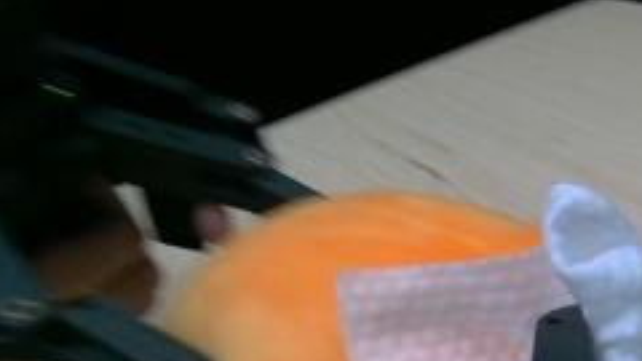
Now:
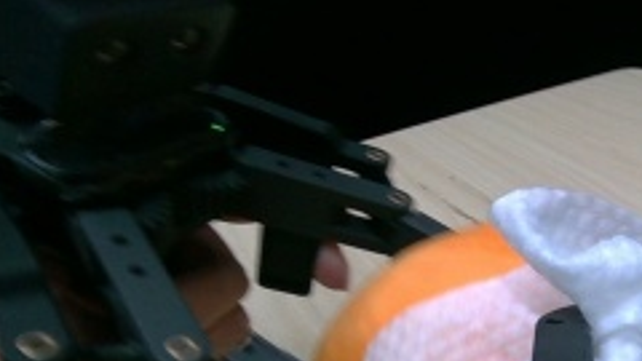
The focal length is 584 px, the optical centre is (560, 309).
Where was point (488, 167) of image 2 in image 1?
[449, 117]
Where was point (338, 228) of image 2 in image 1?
moved
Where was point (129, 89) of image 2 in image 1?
out of view
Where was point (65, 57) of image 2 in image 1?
out of view
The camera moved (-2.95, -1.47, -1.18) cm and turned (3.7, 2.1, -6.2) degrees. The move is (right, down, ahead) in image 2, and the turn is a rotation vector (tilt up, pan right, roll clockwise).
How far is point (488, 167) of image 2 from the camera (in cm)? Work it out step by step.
Same point in image 1: (449, 117)
Lens distortion: small
Corrected for the turn = (449, 117) rotated by (-3.7, -2.1, 6.2) degrees = (448, 145)
Shift in x = 448 - 488 = -40 px
Pixels from centre = 448 - 560 = -112 px
Depth = (focal length * move right - pixels from centre * move ahead) / shift = (584 * (-2.95) - (-112) * (-1.18)) / (-40) = (-1722.8 - 132.16) / (-40) = -1854.96 / (-40) = 46.4 cm
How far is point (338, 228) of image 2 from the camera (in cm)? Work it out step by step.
Same point in image 1: it moved, so can't triangulate
Depth ≈ 18.0 cm
